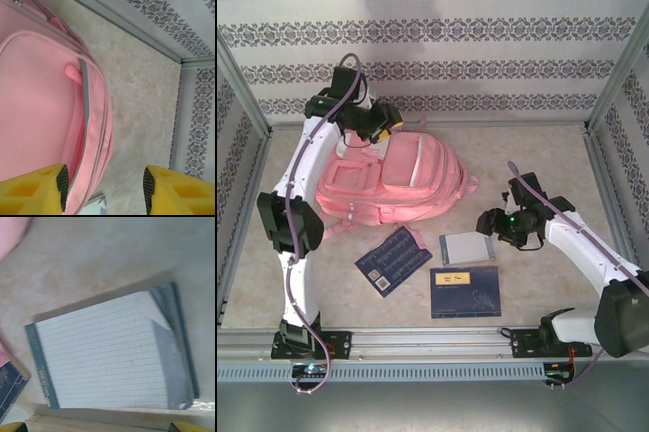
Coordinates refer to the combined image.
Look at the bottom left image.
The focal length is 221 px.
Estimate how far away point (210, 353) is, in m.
0.161
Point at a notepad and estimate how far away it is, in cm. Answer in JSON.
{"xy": [108, 353], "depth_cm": 19.0}
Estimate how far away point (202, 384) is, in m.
0.169
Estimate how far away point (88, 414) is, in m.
0.230
